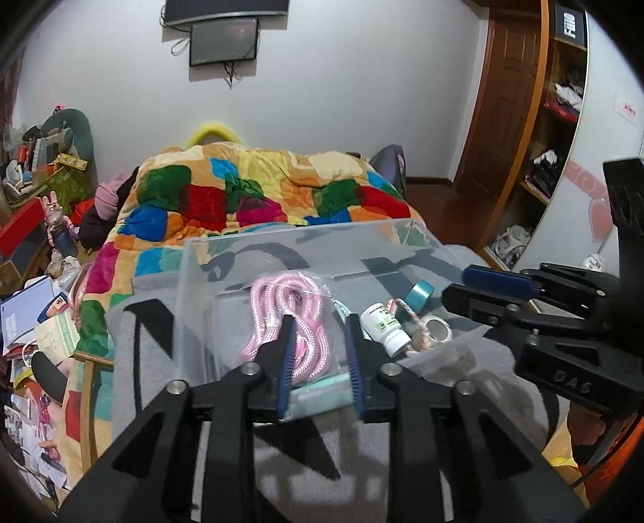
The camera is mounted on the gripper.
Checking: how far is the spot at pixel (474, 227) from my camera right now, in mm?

roughly 1714 mm

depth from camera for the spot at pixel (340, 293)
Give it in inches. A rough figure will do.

roughly 11 in

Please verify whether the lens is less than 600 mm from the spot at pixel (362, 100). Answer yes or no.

no

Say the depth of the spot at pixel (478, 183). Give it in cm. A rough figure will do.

roughly 185 cm

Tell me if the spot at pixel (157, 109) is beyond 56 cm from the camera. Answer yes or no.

yes

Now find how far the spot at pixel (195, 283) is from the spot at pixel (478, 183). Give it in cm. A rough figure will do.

roughly 237 cm

